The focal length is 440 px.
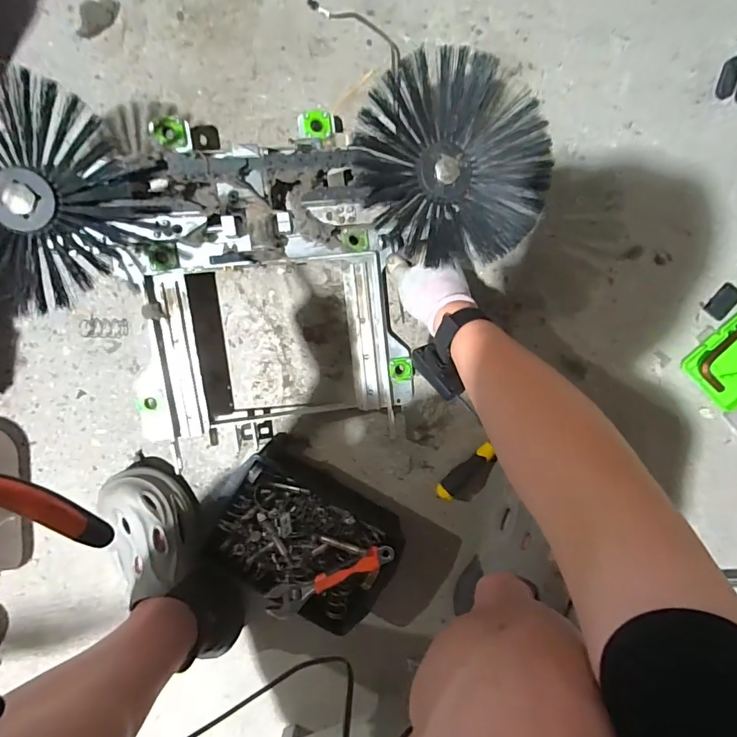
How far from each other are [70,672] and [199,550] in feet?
0.750

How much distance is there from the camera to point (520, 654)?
28.5cm

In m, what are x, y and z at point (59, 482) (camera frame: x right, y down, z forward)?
(-0.469, 0.173, 0.674)

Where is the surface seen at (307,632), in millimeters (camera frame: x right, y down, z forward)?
(-98, 424, 716)

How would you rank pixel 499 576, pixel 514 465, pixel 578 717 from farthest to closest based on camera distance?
pixel 499 576 > pixel 514 465 > pixel 578 717

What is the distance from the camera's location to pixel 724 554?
68.3 centimetres

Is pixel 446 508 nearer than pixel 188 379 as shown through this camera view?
No

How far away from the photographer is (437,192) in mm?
503

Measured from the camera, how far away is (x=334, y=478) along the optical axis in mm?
633

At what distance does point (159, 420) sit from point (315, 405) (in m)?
0.208

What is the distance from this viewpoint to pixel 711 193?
22.81 inches

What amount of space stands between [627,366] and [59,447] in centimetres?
83.7

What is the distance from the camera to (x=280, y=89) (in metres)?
0.579

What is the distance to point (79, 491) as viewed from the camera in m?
0.666

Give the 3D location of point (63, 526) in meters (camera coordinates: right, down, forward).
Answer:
(-0.163, 0.085, 0.238)

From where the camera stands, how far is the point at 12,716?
0.341m

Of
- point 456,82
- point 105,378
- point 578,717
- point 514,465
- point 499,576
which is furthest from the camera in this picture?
point 105,378

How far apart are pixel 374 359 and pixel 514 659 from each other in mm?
393

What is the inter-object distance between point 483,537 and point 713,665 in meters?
0.392

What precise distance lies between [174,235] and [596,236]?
1.726 ft

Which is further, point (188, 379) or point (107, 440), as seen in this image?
point (107, 440)

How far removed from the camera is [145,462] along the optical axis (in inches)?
25.72

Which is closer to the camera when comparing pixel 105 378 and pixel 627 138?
pixel 627 138
